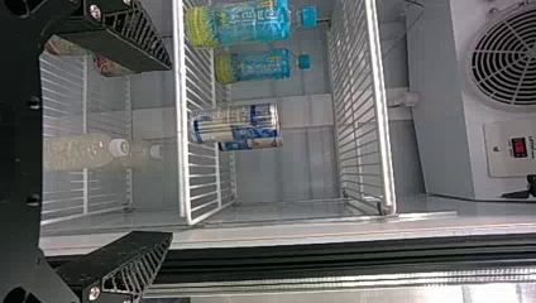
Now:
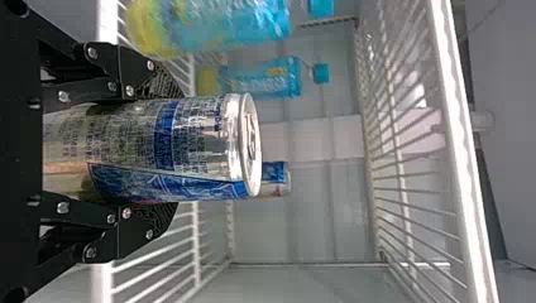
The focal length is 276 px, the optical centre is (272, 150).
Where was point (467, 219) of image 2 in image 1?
[380, 136]
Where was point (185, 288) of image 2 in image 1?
[211, 207]
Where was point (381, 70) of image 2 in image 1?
[345, 59]
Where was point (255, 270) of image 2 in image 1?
[255, 205]
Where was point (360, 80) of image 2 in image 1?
[331, 67]
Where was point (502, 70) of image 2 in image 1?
[424, 63]
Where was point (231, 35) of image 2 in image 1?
[254, 36]
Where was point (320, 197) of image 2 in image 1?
[301, 154]
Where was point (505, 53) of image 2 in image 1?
[425, 52]
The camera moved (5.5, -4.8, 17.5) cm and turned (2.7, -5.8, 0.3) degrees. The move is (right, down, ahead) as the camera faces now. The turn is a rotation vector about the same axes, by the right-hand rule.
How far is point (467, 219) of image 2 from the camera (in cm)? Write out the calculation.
Match in image 1: (380, 136)
Lens distortion: small
Corrected for the turn = (380, 136) rotated by (-2.7, 5.8, -0.3) degrees = (413, 148)
Disparity in y = 148 − 219 = -71 px
Pixels from centre = 148 − 150 = -2 px
Depth = (focal length × move down − pixels from centre × move ahead) / disparity = (276 × (-4.8) − (-2) × 17.5) / (-71) = (-1324.8 − (-35)) / (-71) = -1289.8 / (-71) = 18.2 cm
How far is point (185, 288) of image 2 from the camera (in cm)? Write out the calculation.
Match in image 1: (211, 207)
Lens distortion: small
Corrected for the turn = (211, 207) rotated by (-2.7, 5.8, -0.3) degrees = (240, 220)
Disparity in y = 220 − 288 = -68 px
Pixels from centre = 220 − 150 = 70 px
Depth = (focal length × move down − pixels from centre × move ahead) / disparity = (276 × (-4.8) − 70 × 17.5) / (-68) = (-1324.8 − 1225) / (-68) = -2549.8 / (-68) = 37.5 cm
